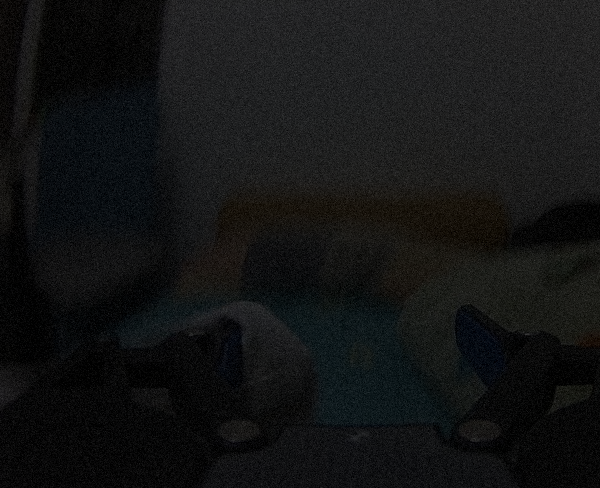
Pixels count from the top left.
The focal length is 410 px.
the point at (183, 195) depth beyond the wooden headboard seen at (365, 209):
28.6 centimeters
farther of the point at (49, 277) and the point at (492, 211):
The point at (492, 211)
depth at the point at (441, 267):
77.3 centimeters
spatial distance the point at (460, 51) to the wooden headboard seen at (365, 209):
55.4 centimeters
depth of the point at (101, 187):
125.4 centimeters
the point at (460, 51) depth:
103.8 centimeters
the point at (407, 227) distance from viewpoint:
105.8 centimeters
